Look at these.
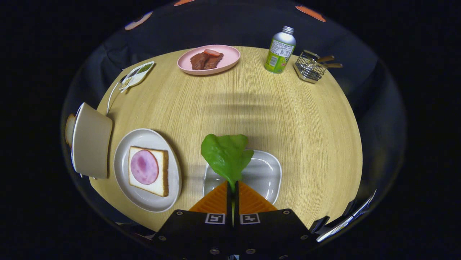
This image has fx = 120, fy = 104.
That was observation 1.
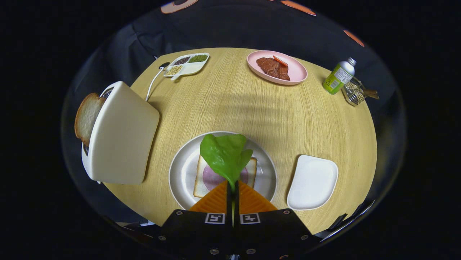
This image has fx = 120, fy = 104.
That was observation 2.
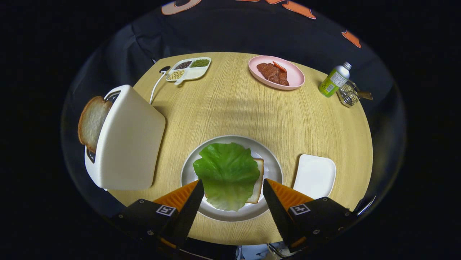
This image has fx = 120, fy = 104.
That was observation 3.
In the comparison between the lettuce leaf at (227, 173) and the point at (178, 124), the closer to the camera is the lettuce leaf at (227, 173).
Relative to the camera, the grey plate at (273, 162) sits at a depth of 22.9 centimetres.
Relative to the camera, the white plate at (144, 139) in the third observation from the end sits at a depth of 21.3 centimetres.
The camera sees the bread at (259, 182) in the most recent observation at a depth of 21.4 centimetres.
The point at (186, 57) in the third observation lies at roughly 43.8 centimetres from the camera.
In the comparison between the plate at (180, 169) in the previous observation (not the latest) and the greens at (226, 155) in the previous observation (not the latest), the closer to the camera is the greens.
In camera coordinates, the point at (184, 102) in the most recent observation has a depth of 31.6 centimetres.
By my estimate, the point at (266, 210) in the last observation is 18.4 centimetres from the camera.
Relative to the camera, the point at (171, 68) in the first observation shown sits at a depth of 32.1 centimetres.
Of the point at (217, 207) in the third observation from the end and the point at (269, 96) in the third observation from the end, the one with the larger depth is the point at (269, 96) in the third observation from the end.
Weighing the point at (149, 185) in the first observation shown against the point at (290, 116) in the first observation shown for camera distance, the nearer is the point at (149, 185) in the first observation shown.
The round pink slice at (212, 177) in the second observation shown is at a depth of 19.6 centimetres.
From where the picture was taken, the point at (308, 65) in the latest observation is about 43.3 centimetres away.
